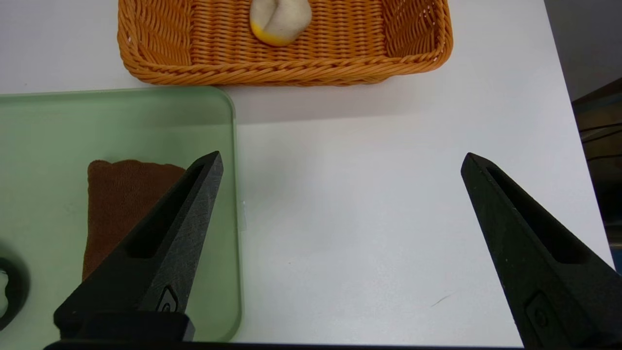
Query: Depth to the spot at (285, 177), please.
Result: About 0.341 m from the camera.
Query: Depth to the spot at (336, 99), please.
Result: About 0.366 m from the camera.
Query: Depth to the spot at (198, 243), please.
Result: About 0.095 m from the camera.
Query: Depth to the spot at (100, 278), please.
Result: About 0.066 m from the camera.
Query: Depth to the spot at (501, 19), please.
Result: About 0.409 m from the camera.
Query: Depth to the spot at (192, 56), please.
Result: About 0.342 m from the camera.
